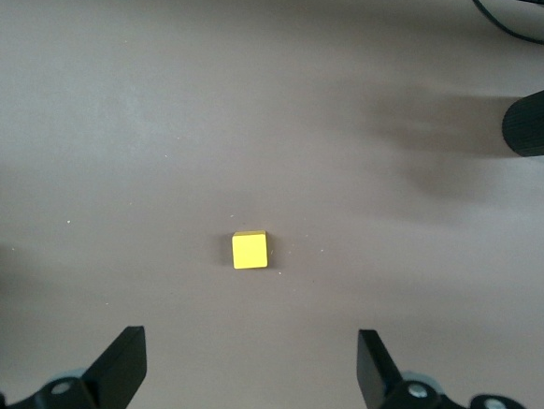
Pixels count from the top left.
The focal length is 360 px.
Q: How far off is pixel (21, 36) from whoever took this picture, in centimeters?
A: Roughly 57.0 cm from the viewpoint.
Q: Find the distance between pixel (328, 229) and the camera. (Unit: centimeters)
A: I'd say 58.2 cm.
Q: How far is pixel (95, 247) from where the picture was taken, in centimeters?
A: Its depth is about 58.9 cm.
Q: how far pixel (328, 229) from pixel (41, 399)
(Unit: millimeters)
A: About 505 mm apart.
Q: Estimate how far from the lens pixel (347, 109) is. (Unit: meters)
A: Looks like 0.570 m.
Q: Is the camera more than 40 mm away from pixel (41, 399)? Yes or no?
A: yes
